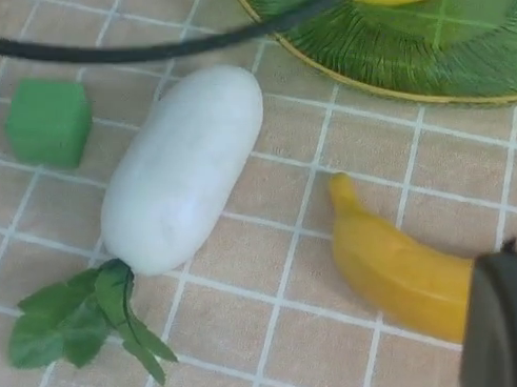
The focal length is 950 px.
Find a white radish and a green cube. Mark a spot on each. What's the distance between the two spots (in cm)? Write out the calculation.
White radish: pixel (170, 187), depth ≈ 45.2 cm
Green cube: pixel (48, 124), depth ≈ 49.7 cm
Difference across the image ≈ 7.0 cm
Depth difference = 49.7 - 45.2 = 4.5 cm
Total distance = sqrt(difference across the image^2 + depth difference^2) = sqrt(7.0^2 + 4.5^2) = 8.3 cm
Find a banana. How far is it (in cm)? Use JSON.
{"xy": [413, 279], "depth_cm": 42.9}
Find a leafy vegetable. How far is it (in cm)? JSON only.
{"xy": [76, 310], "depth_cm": 45.1}
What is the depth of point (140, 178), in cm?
45.7
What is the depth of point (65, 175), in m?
0.52
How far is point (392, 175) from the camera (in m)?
0.50
